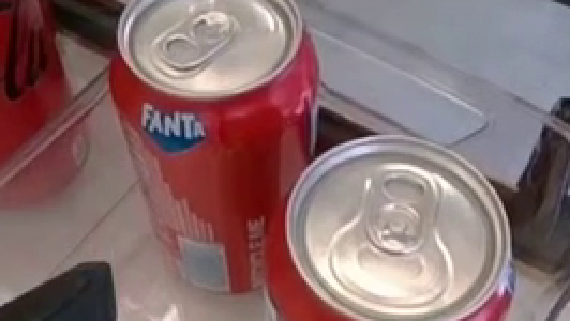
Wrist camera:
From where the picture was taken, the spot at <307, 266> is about 166 millimeters away.
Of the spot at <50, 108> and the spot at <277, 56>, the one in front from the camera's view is the spot at <277, 56>.
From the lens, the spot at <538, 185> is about 304 millimeters away.
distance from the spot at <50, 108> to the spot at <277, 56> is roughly 121 millimeters
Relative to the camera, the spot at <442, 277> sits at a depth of 165 millimeters.
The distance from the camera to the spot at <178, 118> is 199 millimeters.
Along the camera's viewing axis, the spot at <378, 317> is 160 millimeters out.
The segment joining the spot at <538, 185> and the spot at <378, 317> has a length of 172 millimeters.
